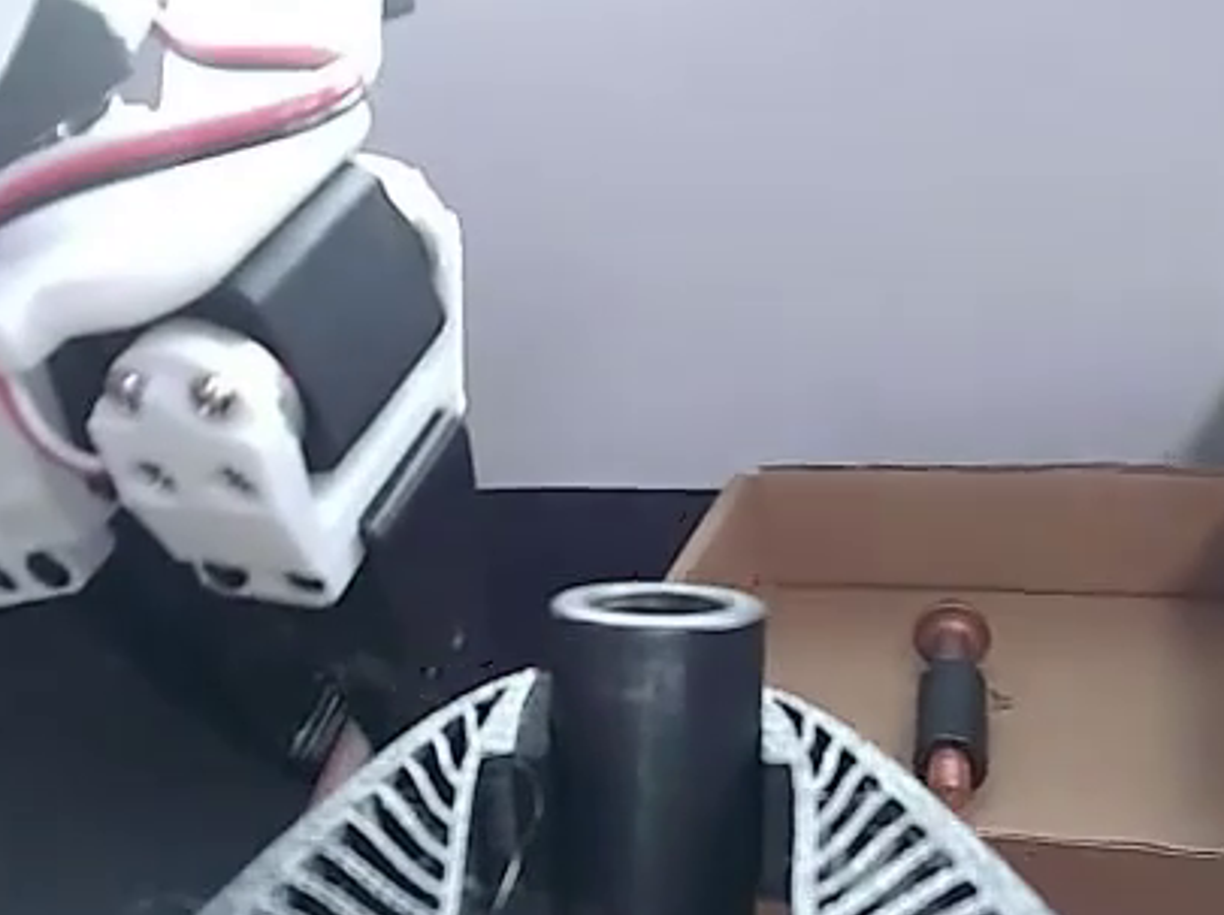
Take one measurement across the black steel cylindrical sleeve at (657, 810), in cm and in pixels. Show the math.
Real span: about 1.9 cm
Edges: (548, 810), (760, 810)
Span in pixels = 760 - 548 = 212 px
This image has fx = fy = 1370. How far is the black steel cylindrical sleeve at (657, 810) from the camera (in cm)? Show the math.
Depth = focal length * real span / span in pixels = 1370 * 1.9 / 212 = 12.3 cm
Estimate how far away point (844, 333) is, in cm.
48.8
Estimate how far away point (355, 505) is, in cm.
17.3
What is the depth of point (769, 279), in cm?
48.5
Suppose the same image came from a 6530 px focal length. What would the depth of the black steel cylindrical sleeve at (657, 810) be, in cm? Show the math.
Depth = focal length * real span / span in pixels = 6530 * 1.9 / 212 = 58.5 cm
